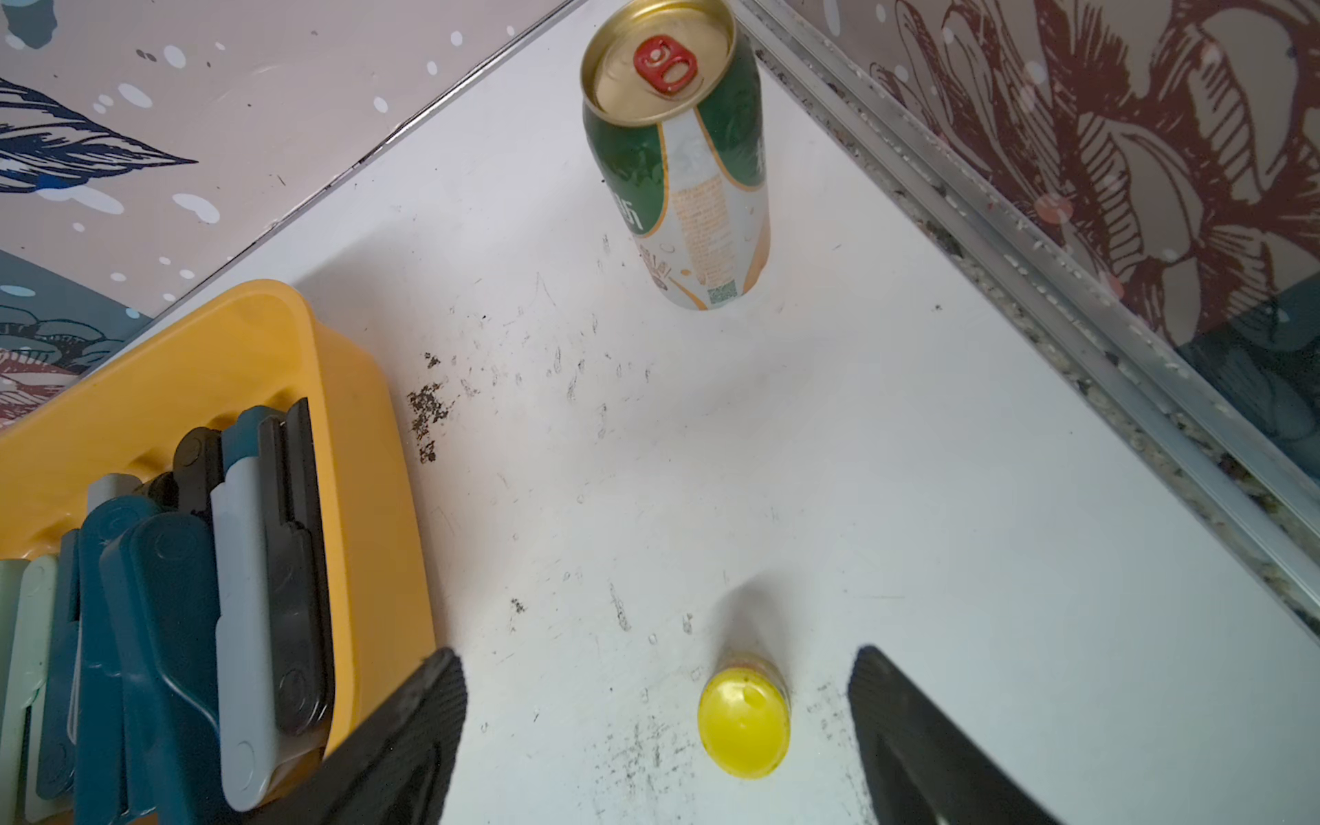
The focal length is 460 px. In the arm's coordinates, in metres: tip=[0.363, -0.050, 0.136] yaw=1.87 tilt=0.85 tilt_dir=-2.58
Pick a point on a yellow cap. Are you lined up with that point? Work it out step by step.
Yellow cap: pixel (744, 706)
Going straight down, the gripper lands at: (738, 625)
Offset right in the image ≈ 0.006 m
Offset up in the image ≈ -0.023 m
Image right, in the arm's axes = (cos(yaw), sin(yaw)) = (cos(1.87), sin(1.87)) = (-0.295, 0.956)
Image up, in the arm's axes = (-sin(yaw), cos(yaw)) = (-0.956, -0.295)
Move = offset right · image right + offset up · image up = 0.006 · (-0.295, 0.956) + (-0.023) · (-0.956, -0.295) = (0.020, 0.013) m
New position = tip + move = (0.363, -0.050) + (0.020, 0.013) = (0.383, -0.037) m
Length of the move = √(0.020² + 0.013²) = 0.024 m
Lined up (within 0.02 m)? 0.024 ≥ 0.02, so no
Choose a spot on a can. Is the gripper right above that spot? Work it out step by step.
Can: pixel (671, 81)
Going straight down, the gripper lands at: (738, 625)
Offset right in the image ≈ 0.002 m
Offset up in the image ≈ 0.159 m
Image right, in the arm's axes = (cos(yaw), sin(yaw)) = (cos(1.87), sin(1.87)) = (-0.295, 0.956)
Image up, in the arm's axes = (-sin(yaw), cos(yaw)) = (-0.956, -0.295)
Move = offset right · image right + offset up · image up = 0.002 · (-0.295, 0.956) + 0.159 · (-0.956, -0.295) = (-0.153, -0.045) m
New position = tip + move = (0.363, -0.050) + (-0.153, -0.045) = (0.210, -0.095) m
Length of the move = √((-0.153)² + (-0.045)²) = 0.159 m
Lined up (within 0.02 m)? 0.159 ≥ 0.02, so no
